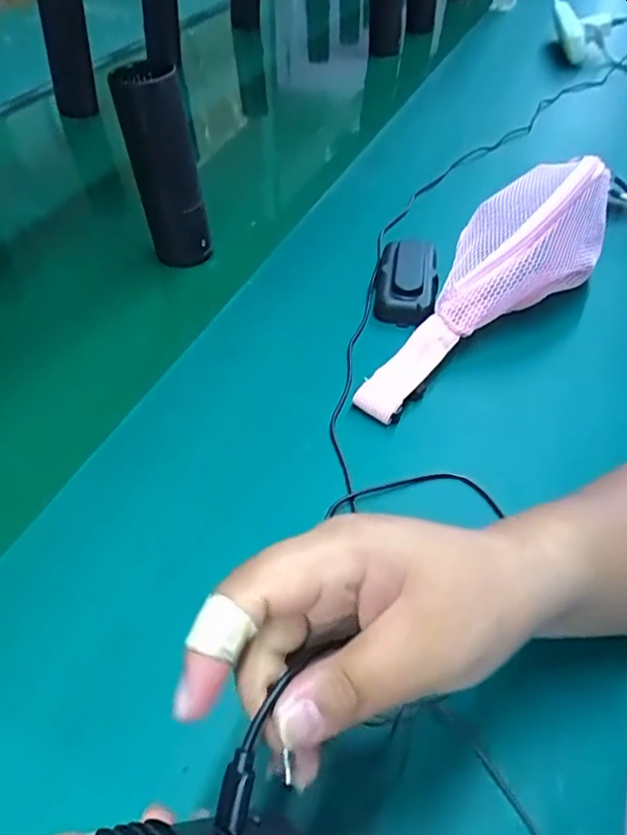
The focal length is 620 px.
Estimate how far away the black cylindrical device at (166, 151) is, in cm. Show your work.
Edges: (136, 61), (193, 266)
Real size ~ 19.0 cm
Size in pixels = sqrt((193 - 136)**2 + (266 - 61)**2) = 213 px
Distance = focal length * real size / size in pixels = 620 * 19.0 / 213 = 55.3 cm
